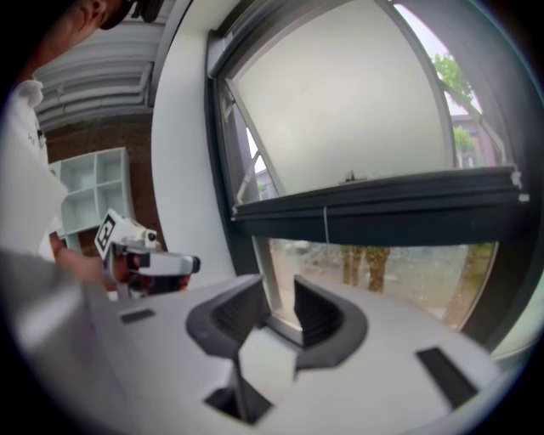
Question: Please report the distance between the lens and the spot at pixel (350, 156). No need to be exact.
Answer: 44 centimetres

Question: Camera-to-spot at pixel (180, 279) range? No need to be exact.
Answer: 15 centimetres

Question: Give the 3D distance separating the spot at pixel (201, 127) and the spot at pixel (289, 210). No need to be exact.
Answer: 59 centimetres

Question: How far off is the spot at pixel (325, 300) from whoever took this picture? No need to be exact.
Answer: 6 centimetres

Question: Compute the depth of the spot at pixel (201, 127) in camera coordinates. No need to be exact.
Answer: 50 centimetres

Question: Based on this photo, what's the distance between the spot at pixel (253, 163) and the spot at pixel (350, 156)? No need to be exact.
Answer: 45 centimetres

